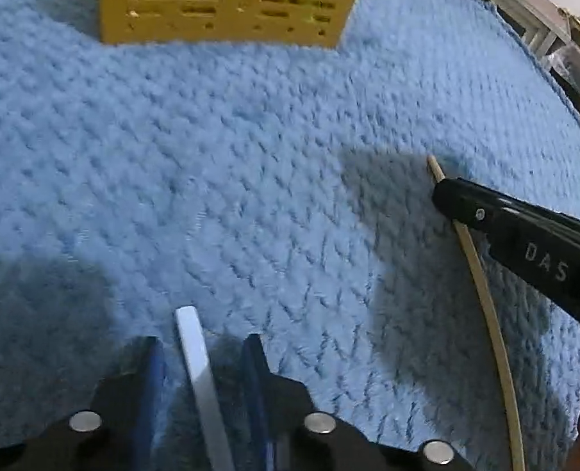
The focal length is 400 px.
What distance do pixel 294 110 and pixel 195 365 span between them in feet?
0.450

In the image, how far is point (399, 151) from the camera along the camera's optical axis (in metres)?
0.212

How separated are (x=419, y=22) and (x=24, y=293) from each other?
39.0 cm

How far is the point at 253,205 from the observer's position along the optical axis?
161mm

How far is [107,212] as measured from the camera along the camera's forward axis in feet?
0.450

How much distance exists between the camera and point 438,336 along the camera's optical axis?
0.161m

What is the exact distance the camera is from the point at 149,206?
0.145 metres

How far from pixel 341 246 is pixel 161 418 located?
0.321 feet

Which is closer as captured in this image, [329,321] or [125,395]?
[125,395]

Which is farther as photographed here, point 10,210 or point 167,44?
point 167,44

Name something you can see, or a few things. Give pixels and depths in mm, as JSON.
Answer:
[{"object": "blue towel", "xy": [8, 151], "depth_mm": 135}, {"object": "white spoon", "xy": [215, 446], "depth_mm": 109}, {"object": "chopstick", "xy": [489, 317], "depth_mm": 176}]

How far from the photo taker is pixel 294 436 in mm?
78

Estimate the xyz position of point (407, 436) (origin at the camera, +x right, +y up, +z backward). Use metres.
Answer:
(0.049, -0.075, -0.135)

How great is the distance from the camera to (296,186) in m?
0.173

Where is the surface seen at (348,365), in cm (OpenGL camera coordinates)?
(2.3, -4.7, -14.1)

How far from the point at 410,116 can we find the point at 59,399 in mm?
236

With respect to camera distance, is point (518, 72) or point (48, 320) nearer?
point (48, 320)

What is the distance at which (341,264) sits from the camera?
16.1cm
